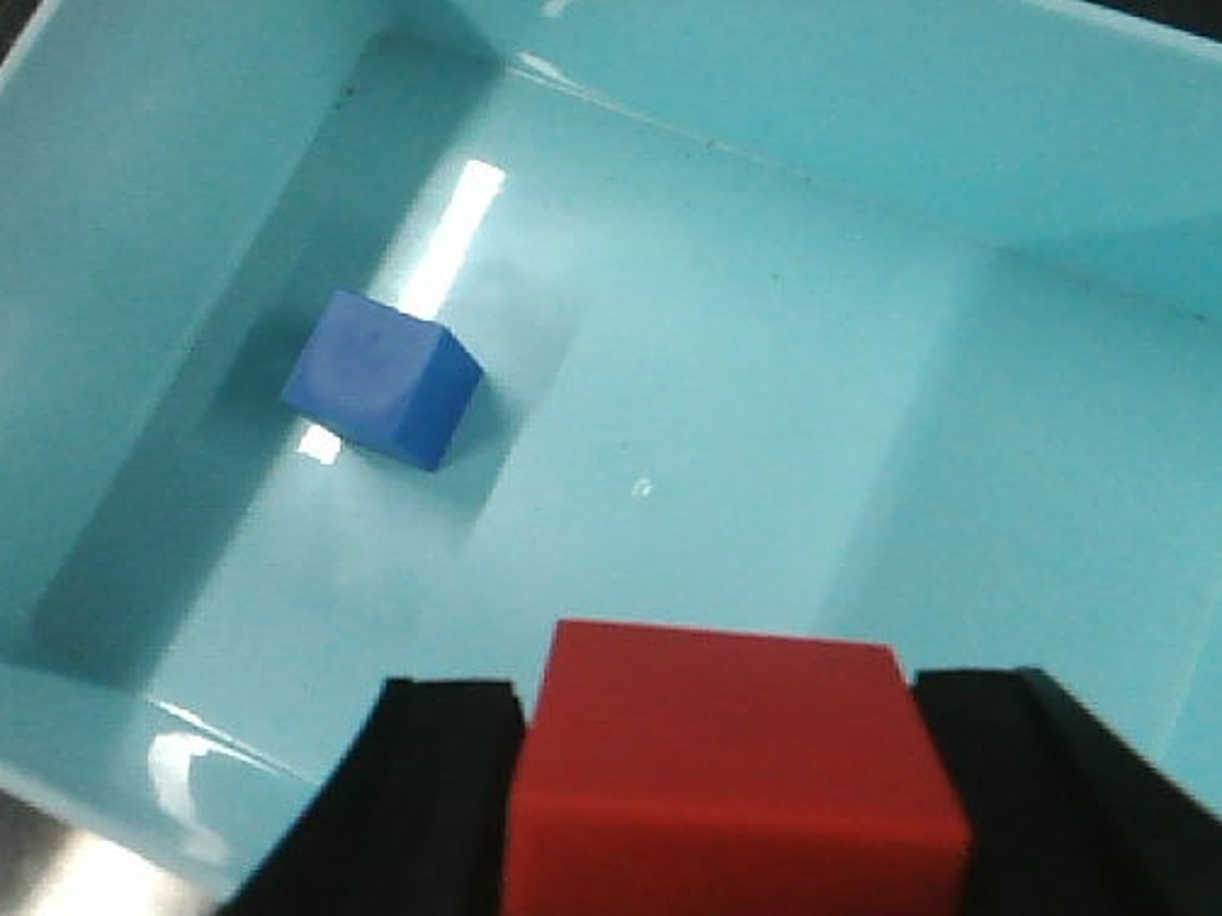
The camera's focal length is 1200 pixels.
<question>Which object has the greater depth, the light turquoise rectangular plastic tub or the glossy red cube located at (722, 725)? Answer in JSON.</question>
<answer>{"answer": "light turquoise rectangular plastic tub"}</answer>
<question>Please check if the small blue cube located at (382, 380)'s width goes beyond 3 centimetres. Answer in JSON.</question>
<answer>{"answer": true}</answer>
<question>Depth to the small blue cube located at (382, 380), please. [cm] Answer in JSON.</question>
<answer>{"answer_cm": 32.2}</answer>
